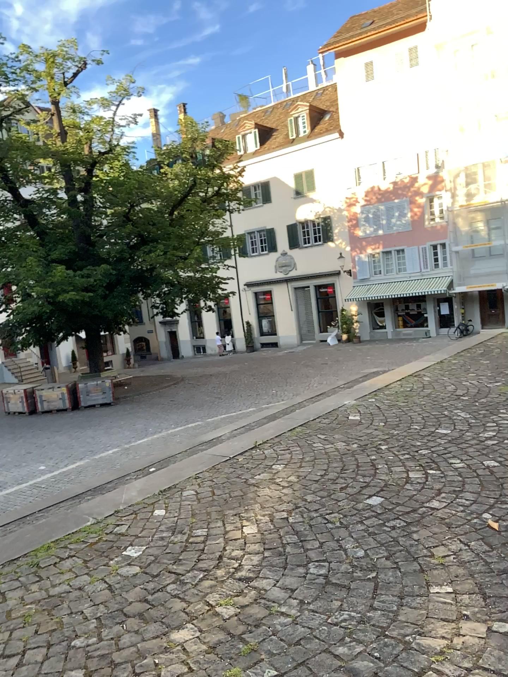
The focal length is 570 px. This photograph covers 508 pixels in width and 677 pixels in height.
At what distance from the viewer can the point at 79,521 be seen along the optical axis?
11.2 feet

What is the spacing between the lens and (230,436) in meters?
4.96

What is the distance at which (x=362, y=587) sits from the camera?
96.0 inches

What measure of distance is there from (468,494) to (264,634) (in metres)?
1.64

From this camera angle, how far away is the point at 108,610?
2.45 metres

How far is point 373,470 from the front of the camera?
3.85 metres

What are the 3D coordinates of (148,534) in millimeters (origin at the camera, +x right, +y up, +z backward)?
(-590, -1146, -3193)

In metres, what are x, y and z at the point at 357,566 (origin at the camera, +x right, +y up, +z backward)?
(0.48, -1.09, -2.62)

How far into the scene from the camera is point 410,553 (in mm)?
2688

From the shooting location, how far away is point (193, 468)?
4.26 meters

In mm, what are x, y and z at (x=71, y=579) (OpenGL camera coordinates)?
(-883, -1208, -2756)

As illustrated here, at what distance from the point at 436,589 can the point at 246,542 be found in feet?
3.30

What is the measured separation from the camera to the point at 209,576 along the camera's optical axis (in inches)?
105

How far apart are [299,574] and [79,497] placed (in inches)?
68.5

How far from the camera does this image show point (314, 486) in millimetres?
3686
